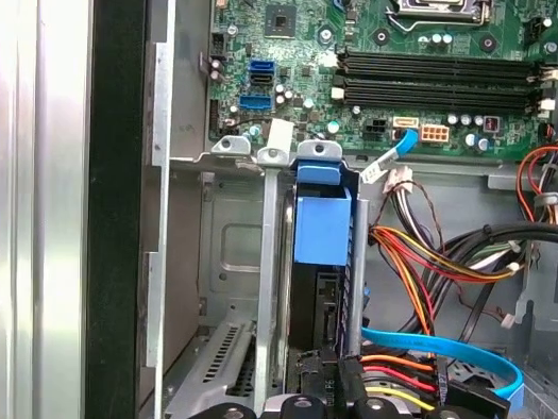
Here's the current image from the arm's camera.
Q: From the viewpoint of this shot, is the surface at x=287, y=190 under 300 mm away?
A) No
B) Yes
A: B) Yes
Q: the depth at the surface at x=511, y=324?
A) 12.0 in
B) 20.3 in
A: A) 12.0 in
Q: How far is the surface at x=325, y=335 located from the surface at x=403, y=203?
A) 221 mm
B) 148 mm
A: B) 148 mm
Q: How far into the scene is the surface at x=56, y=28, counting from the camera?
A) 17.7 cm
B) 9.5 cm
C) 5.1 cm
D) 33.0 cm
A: D) 33.0 cm
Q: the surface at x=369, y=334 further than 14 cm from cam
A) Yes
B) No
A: A) Yes
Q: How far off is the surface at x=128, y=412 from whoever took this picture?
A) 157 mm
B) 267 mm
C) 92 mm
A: A) 157 mm
